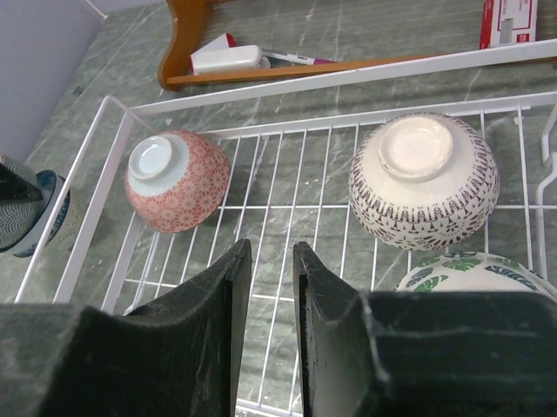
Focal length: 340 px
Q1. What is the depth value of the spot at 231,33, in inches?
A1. approx. 20.9 inches

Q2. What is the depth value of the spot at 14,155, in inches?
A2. approx. 25.3 inches

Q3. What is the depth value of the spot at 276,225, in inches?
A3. approx. 14.6 inches

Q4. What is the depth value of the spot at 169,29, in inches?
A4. approx. 23.9 inches

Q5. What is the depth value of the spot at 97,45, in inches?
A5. approx. 27.3 inches

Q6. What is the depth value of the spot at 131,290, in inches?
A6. approx. 16.4 inches

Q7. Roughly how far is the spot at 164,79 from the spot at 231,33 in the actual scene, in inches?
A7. approx. 5.1 inches

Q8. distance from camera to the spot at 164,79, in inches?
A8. approx. 19.6 inches

